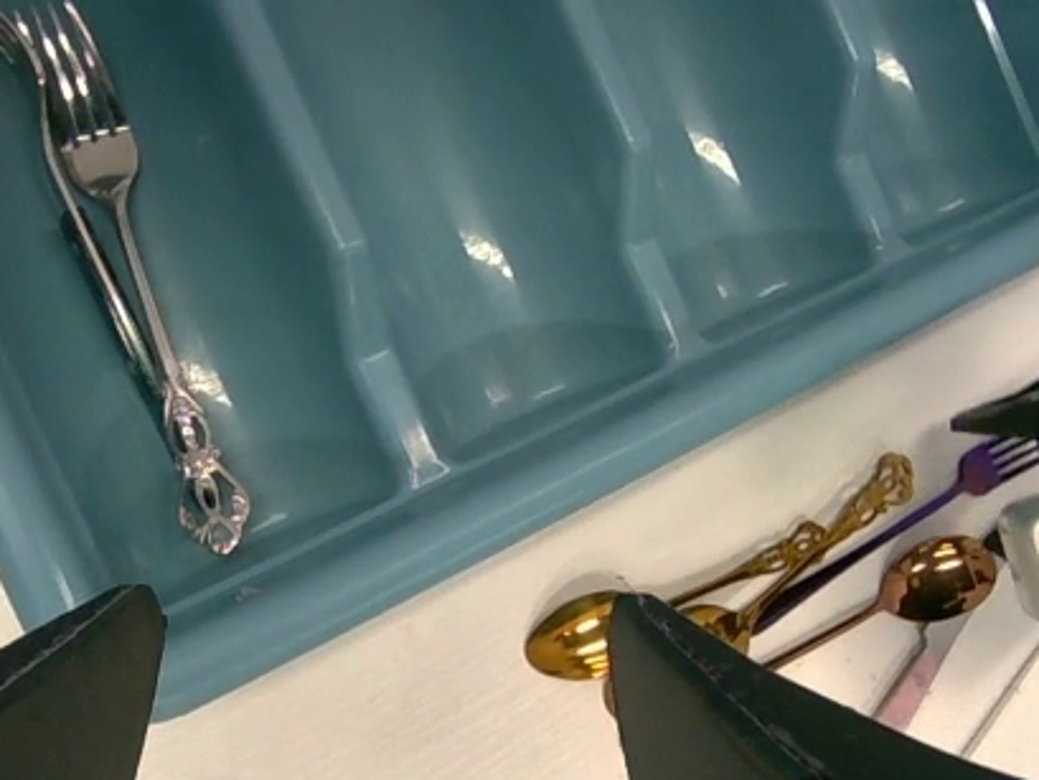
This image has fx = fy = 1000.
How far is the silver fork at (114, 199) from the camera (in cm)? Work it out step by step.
Physical size ~ 20.3 cm
Opposite edges: (50, 5), (230, 550)
Size in the image = sqrt((230 - 50)**2 + (550 - 5)**2) = 574 px
Depth = focal length * physical size / size in the image = 1000 * 20.3 / 574 = 35.4 cm
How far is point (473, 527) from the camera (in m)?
0.30
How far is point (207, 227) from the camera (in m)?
0.36
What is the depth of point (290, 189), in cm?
32.0
